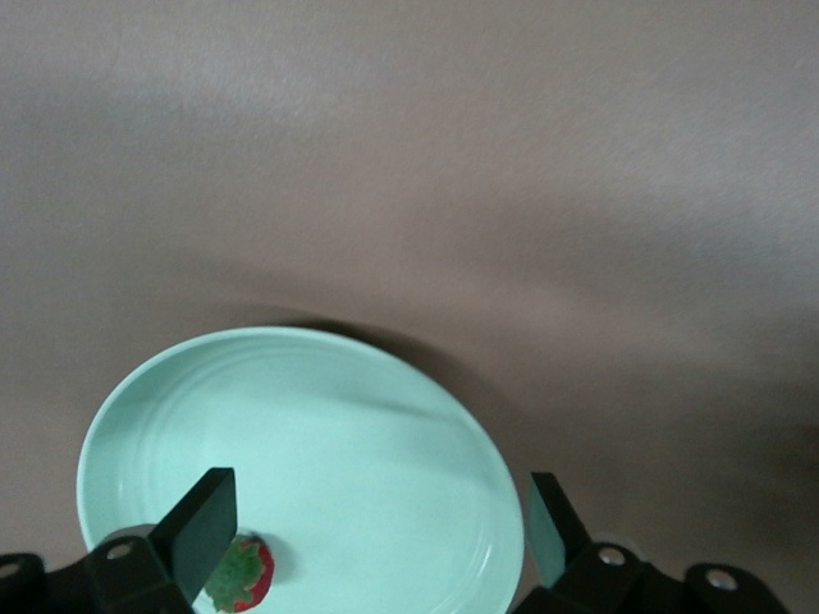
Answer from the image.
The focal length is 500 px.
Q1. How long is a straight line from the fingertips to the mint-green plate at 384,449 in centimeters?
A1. approximately 6.0 centimetres

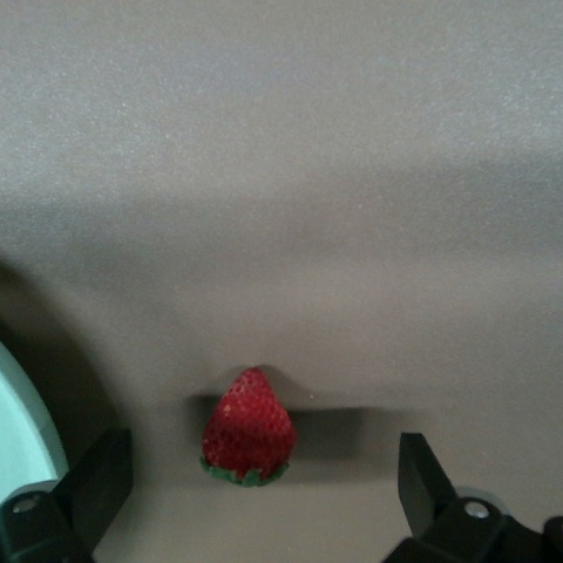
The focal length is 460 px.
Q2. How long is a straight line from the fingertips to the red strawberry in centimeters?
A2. approximately 2.5 centimetres

